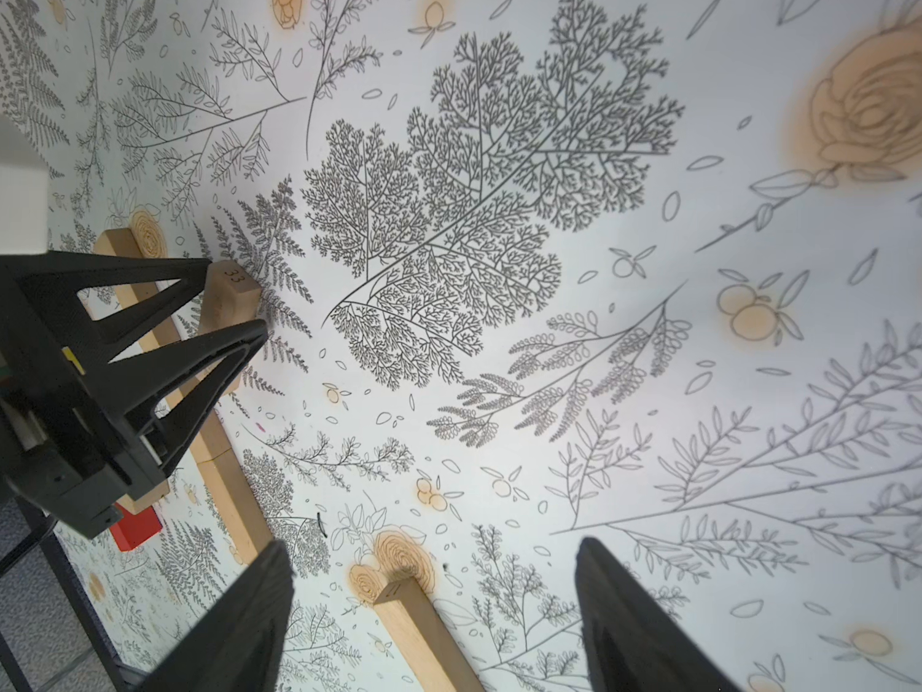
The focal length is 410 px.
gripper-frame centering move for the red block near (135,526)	left 0.27 meters, down 0.23 meters
